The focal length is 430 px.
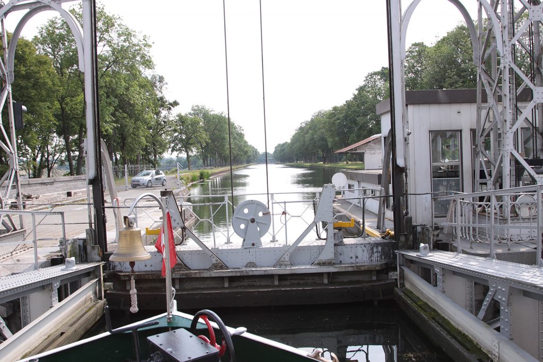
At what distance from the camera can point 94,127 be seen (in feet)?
29.2

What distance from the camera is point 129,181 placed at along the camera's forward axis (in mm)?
41469

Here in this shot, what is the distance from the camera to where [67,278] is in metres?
7.89

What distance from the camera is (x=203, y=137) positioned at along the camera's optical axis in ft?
205

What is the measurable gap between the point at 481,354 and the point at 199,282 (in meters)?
5.43

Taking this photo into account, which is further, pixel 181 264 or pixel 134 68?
pixel 134 68

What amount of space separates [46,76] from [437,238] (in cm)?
2532

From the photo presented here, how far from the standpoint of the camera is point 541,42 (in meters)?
10.7

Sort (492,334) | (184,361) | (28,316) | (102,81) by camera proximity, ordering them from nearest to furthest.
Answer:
(184,361)
(492,334)
(28,316)
(102,81)

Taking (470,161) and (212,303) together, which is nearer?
(212,303)

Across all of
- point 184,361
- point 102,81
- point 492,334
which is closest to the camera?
point 184,361

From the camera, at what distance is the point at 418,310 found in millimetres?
7520

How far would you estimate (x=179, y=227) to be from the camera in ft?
28.4

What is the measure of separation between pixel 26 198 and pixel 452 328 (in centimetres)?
2038

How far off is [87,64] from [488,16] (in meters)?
8.88

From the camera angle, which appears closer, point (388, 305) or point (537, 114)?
point (388, 305)

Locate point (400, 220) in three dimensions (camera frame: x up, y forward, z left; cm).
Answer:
(-80, 883, -262)

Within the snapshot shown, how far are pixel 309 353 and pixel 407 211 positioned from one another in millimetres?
5097

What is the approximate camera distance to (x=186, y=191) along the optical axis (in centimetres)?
3600

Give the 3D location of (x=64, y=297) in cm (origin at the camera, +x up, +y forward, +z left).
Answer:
(-232, 867, 412)

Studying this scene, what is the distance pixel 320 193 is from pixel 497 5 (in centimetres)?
622

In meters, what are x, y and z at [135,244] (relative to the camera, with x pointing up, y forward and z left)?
(-0.63, 4.35, 1.36)

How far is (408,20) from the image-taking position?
28.9 feet
